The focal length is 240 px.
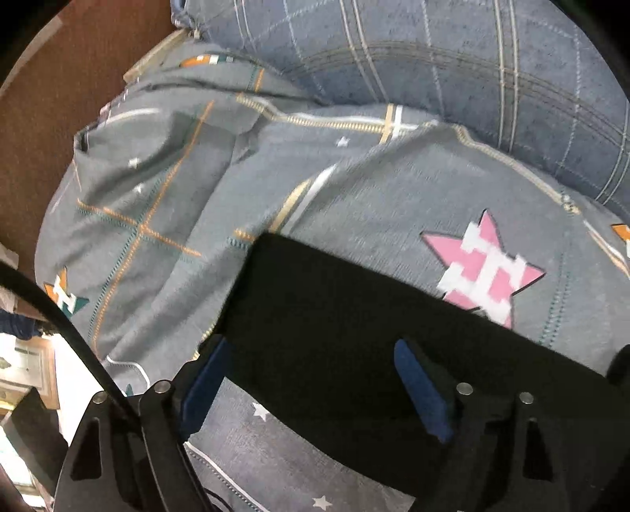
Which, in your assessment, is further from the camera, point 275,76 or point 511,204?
point 275,76

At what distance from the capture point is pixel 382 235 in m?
0.176

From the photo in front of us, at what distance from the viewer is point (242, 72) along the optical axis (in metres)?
0.227

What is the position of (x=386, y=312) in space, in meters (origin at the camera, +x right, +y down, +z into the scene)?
(0.045, 0.025, 0.139)

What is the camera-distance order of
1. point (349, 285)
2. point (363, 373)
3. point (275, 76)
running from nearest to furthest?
point (363, 373) → point (349, 285) → point (275, 76)

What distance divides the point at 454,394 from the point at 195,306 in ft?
0.692

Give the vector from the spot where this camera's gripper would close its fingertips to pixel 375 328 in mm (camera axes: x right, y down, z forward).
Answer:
(37, -2, 8)

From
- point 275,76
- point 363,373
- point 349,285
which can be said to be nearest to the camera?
point 363,373

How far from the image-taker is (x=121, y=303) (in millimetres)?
210

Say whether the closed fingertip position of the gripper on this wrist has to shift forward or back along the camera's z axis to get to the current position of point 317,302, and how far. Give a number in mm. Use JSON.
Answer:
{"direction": "forward", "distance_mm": 24}

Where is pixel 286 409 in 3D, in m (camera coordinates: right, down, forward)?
(-0.016, 0.091, 0.140)

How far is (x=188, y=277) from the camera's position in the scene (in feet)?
0.691

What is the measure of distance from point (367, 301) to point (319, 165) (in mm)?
151

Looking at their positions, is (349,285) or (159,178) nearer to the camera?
(349,285)

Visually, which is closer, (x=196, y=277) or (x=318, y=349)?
(x=318, y=349)

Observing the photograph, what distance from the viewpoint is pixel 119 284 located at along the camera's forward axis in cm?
20.8

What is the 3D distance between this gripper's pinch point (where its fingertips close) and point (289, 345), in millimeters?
28

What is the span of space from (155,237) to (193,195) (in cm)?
6.4

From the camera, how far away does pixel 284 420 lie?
5.54 inches

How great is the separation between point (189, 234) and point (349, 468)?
10.80 inches

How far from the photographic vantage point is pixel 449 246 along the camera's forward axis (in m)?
0.159

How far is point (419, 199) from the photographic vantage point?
0.176 metres

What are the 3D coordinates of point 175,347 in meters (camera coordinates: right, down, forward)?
(-0.139, 0.079, 0.211)

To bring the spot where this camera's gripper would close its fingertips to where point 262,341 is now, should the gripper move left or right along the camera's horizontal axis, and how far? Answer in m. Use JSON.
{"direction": "left", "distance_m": 0.035}

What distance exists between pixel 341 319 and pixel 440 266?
0.081 m

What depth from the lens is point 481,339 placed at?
11.4 centimetres

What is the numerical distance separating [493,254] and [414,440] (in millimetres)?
142
